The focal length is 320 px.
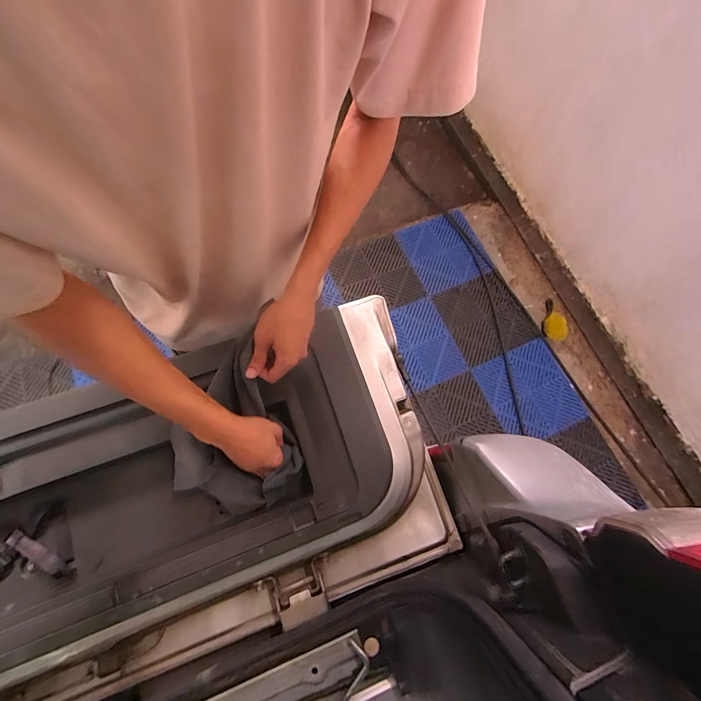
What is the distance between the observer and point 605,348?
149.4 cm

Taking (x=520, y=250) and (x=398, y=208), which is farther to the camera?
(x=398, y=208)

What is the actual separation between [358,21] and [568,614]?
52.1 centimetres

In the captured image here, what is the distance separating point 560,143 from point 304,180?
5.504ft

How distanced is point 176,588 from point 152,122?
0.55m

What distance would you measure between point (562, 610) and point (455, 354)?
1235mm

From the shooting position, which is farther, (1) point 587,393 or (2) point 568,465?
(1) point 587,393

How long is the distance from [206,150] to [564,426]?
5.309 ft

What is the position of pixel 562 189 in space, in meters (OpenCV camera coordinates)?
(1.021, -0.774, 1.532)

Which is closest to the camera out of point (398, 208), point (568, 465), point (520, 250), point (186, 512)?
point (568, 465)

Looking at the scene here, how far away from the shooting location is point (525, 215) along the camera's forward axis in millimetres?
1681

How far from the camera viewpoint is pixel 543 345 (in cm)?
149.0

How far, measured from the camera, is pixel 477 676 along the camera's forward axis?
37.1 centimetres

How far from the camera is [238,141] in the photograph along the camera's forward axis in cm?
26.3

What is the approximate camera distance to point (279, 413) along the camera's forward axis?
1.723 ft

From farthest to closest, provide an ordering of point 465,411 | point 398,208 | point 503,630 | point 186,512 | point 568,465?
point 398,208 → point 465,411 → point 186,512 → point 568,465 → point 503,630

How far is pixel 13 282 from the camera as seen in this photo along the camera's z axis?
0.912 feet

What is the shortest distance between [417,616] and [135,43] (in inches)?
24.54

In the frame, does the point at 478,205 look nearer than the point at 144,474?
No

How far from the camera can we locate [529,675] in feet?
0.87

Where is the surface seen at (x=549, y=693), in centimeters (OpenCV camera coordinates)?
(15.2, 26.1, 24.5)

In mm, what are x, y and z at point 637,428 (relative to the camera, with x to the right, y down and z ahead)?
(1264, 339, 1406)

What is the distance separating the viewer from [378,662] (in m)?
0.43
